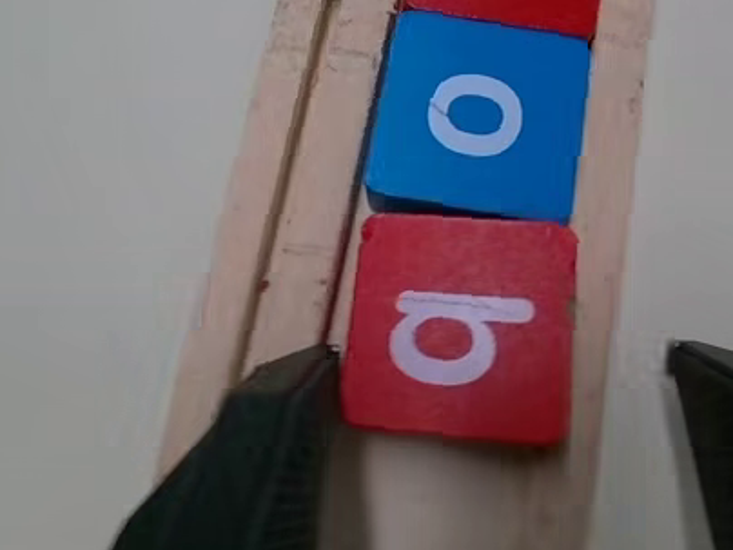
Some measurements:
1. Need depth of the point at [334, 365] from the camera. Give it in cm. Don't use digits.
Ten centimetres.
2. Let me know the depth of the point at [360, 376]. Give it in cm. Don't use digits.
Ten centimetres.
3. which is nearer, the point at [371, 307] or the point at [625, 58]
The point at [371, 307].
